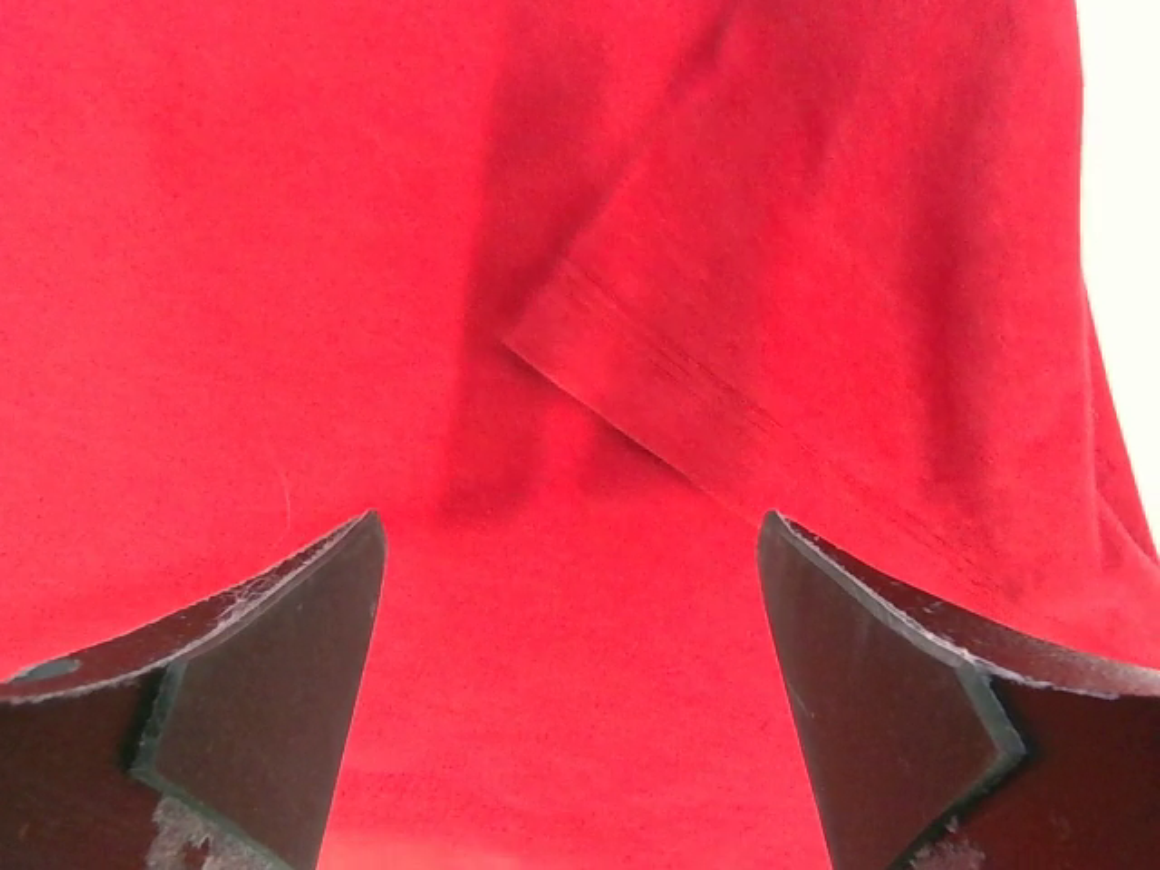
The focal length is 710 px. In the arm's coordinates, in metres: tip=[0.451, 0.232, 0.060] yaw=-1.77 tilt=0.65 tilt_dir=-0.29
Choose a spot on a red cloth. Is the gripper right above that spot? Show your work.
Red cloth: pixel (767, 227)
Spot straight below the gripper: (557, 481)
Gap right in the picture ≈ 0.052 m
Gap up in the picture ≈ 0.066 m
Picture right, in the arm's axes = (cos(yaw), sin(yaw)) = (cos(-1.77), sin(-1.77)) = (-0.198, -0.980)
Picture up, in the arm's axes = (-sin(yaw), cos(yaw)) = (0.980, -0.198)
Move = gap right * picture right + gap up * picture up = 0.052 * (-0.198, -0.980) + 0.066 * (0.980, -0.198) = (0.054, -0.064) m
New position = tip + move = (0.451, 0.232) + (0.054, -0.064) = (0.505, 0.168) m
Distance to move = sqrt(0.054^2 + (-0.064)^2) = 0.084 m
Lined up (within 0.02 m)? 0.084 >= 0.02, so no
